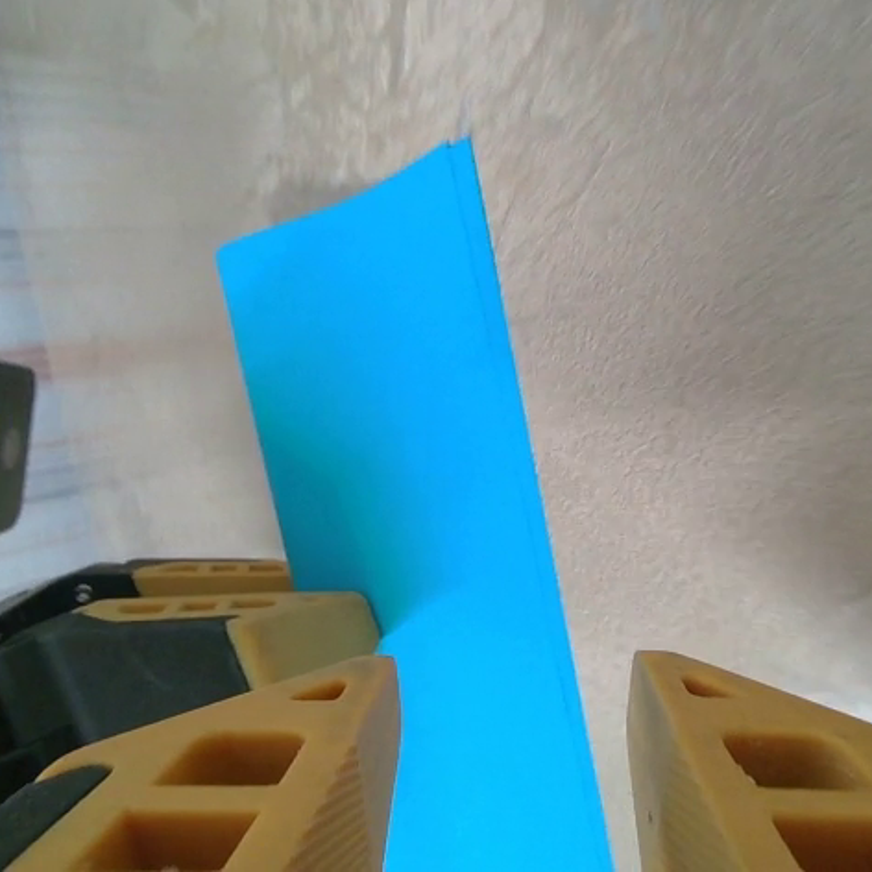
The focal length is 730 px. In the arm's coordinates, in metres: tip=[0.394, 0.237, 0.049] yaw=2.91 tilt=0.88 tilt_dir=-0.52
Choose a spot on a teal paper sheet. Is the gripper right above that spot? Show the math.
Teal paper sheet: pixel (364, 307)
Going straight down, the gripper lands at: (695, 597)
Offset right in the picture ~ -0.089 m
Offset up in the picture ~ 0.041 m
Picture right, in the arm's axes = (cos(yaw), sin(yaw)) = (cos(2.91), sin(2.91)) = (-0.973, 0.230)
Picture up, in the arm's axes = (-sin(yaw), cos(yaw)) = (-0.230, -0.973)
Move = offset right * picture right + offset up * picture up = -0.089 * (-0.973, 0.230) + 0.041 * (-0.230, -0.973) = (0.077, -0.060) m
Target = tip + move = (0.394, 0.237) + (0.077, -0.060) = (0.471, 0.177) m
Distance to move = sqrt(0.077**2 + (-0.060)**2) = 0.098 m
Lined up (within 0.02 m)? 0.098 >= 0.02, so no
